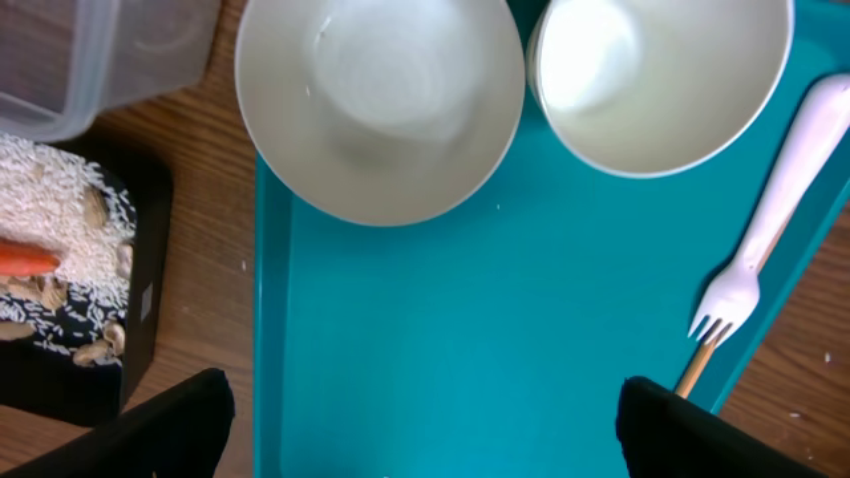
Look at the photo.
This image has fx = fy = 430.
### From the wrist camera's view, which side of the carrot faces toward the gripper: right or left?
right

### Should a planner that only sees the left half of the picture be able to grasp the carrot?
yes

